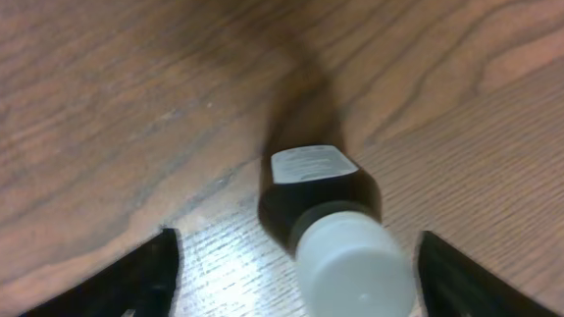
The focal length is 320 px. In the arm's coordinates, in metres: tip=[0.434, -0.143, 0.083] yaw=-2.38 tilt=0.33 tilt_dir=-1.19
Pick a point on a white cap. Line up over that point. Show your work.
White cap: at (354, 269)
Going straight down, the gripper lands at: (297, 255)
Error right in the picture ≈ 0.011 m
Error up in the picture ≈ 0.006 m, ignoring height (the point only appears below the landing spot because of the viewpoint)
Picture right, in the arm's axes = (cos(yaw), sin(yaw)) = (cos(-2.38), sin(-2.38)) = (-0.724, -0.690)
Picture up, in the arm's axes = (-sin(yaw), cos(yaw)) = (0.690, -0.724)
Move = error right * picture right + error up * picture up = 0.011 * (-0.724, -0.690) + 0.006 * (0.690, -0.724) = (-0.004, -0.012) m
Target = tip + move = (0.434, -0.143) + (-0.004, -0.012) = (0.430, -0.155) m
Length of the move = sqrt((-0.004)^2 + (-0.012)^2) = 0.013 m
Lined up already (within 0.02 m)? 0.013 < 0.02, so yes
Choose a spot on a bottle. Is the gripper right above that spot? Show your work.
Bottle: at (319, 208)
Going straight down, the gripper lands at: (297, 255)
Error right in the picture ≈ 0.007 m
Error up in the picture ≈ 0.014 m
Picture right, in the arm's axes = (cos(yaw), sin(yaw)) = (cos(-2.38), sin(-2.38)) = (-0.724, -0.690)
Picture up, in the arm's axes = (-sin(yaw), cos(yaw)) = (0.690, -0.724)
Move = error right * picture right + error up * picture up = 0.007 * (-0.724, -0.690) + 0.014 * (0.690, -0.724) = (0.005, -0.015) m
Target = tip + move = (0.434, -0.143) + (0.005, -0.015) = (0.439, -0.158) m
Length of the move = sqrt(0.005^2 + (-0.015)^2) = 0.016 m
Lined up (within 0.02 m)? 0.016 < 0.02, so yes
